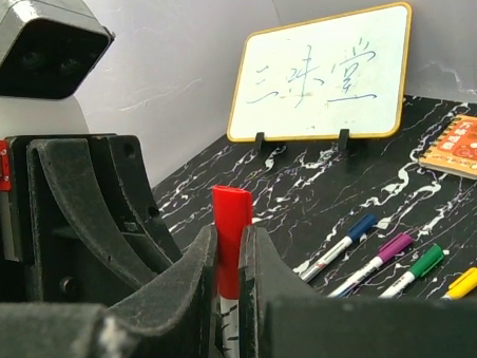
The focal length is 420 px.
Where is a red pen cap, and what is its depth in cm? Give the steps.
Position in the image: (232, 204)
Edges: (232, 188), (232, 298)
Size in pixels = 298 - 188 = 110 px
True size ≈ 3.9 cm
Distance = focal length · true size / size in pixels = 420 · 3.9 / 110 = 14.9 cm
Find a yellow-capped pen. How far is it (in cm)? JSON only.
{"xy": [474, 276], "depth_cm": 37.2}
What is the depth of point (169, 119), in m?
0.774
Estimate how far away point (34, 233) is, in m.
0.162
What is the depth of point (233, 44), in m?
0.804
